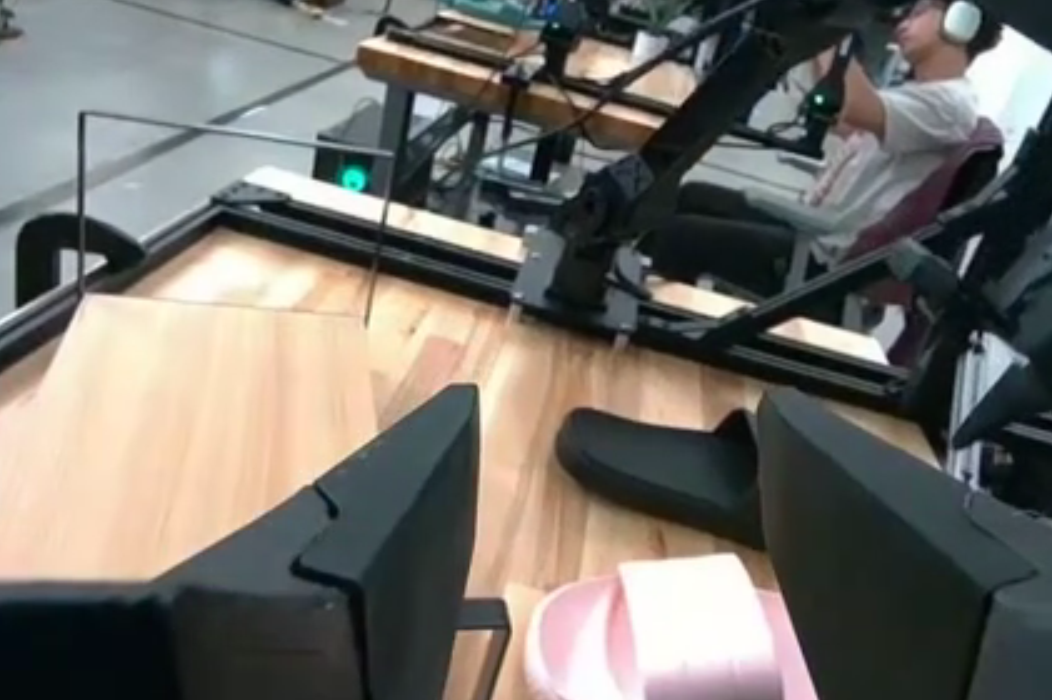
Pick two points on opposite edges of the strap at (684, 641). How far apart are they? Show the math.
Physical size ≈ 7.1 cm
Edge pixels: (635, 654), (766, 621)
Apparent size = sqrt((766 - 635)^2 + (654 - 621)^2) = 135 px
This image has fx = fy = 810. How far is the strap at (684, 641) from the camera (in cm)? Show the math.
Distance = focal length * physical size / apparent size = 810 * 7.1 / 135 = 42.6 cm
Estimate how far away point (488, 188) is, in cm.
250.4
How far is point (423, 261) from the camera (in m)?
0.833
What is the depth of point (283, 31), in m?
5.019
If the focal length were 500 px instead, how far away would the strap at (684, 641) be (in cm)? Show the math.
Distance = focal length * physical size / apparent size = 500 * 7.1 / 135 = 26.3 cm
